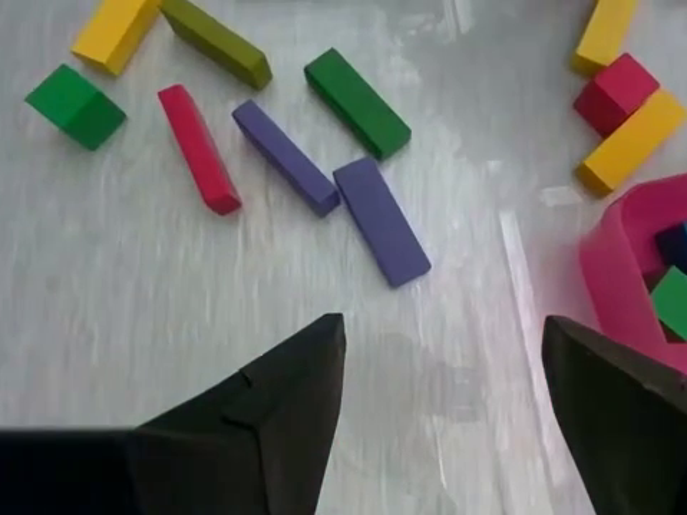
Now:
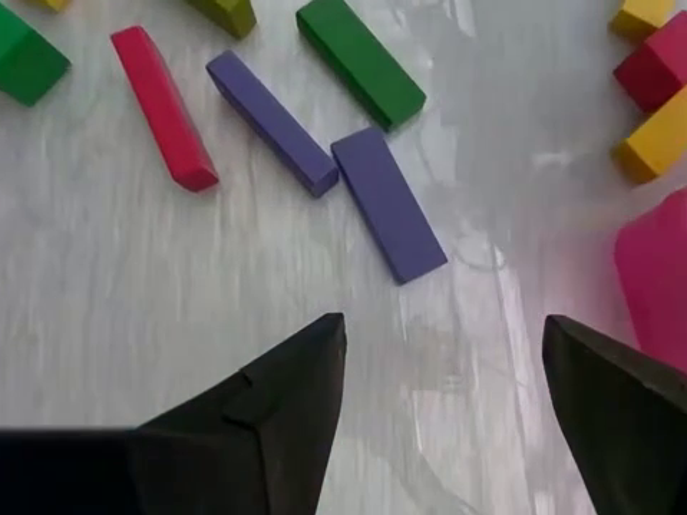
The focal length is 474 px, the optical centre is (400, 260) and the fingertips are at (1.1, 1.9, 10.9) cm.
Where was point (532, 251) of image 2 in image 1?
[506, 257]
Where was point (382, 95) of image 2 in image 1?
[374, 131]
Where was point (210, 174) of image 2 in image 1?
[234, 199]
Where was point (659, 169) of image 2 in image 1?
[612, 186]
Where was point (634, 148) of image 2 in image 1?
[591, 168]
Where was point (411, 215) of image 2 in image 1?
[400, 229]
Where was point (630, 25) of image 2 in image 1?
[583, 64]
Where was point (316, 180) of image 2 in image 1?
[320, 202]
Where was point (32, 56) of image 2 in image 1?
[98, 112]
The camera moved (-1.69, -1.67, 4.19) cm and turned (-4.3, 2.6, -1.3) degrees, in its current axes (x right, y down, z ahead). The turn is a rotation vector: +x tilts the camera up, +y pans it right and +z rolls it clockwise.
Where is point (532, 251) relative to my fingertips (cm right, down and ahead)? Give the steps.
Same point in image 1: (506, 257)
Lens distortion: small
Without the rotation = (506, 257) rotated by (4.3, -2.6, 1.3) degrees = (484, 224)
Parallax in x = 484 - 532 = -48 px
Pixels from centre = 484 - 400 = 84 px
Depth = (focal length · move right - pixels from centre · move ahead) / parallax = (474 · (-1.69) - 84 · 4.19) / (-48) = (-801.06 - 351.96) / (-48) = -1153.02 / (-48) = 24.0 cm
Right of the camera = (x - centre x) · depth / focal length = (532 - 400) · 24.0 / 474 = 6.7 cm
Down from the camera = (y - centre y) · depth / focal length = (251 - 260) · 24.0 / 474 = -0.5 cm
Offset = (right, down, depth) - fingertips = (6.7, -0.5, 24.0) - (1.1, 1.9, 10.9) = (5.6, -2.4, 13.1) cm
Between the fingers? no
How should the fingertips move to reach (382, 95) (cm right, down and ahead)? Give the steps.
Same point in image 1: (374, 131)
Lens distortion: small
Without the rotation = (374, 131) rotated by (4.3, -2.6, 1.3) degrees = (355, 91)
Parallax in x = 355 - 382 = -27 px
Pixels from centre = 355 - 400 = -45 px
Depth = (focal length · move right - pixels from centre · move ahead) / parallax = (474 · (-1.69) - (-45) · 4.19) / (-27) = (-801.06 - (-188.55)) / (-27) = -612.51 / (-27) = 22.7 cm
Right of the camera = (x - centre x) · depth / focal length = (382 - 400) · 22.7 / 474 = -0.9 cm
Down from the camera = (y - centre y) · depth / focal length = (95 - 260) · 22.7 / 474 = -7.9 cm
Offset = (right, down, depth) - fingertips = (-0.9, -7.9, 22.7) - (1.1, 1.9, 10.9) = (-2.0, -9.8, 11.8) cm
Between the fingers? no
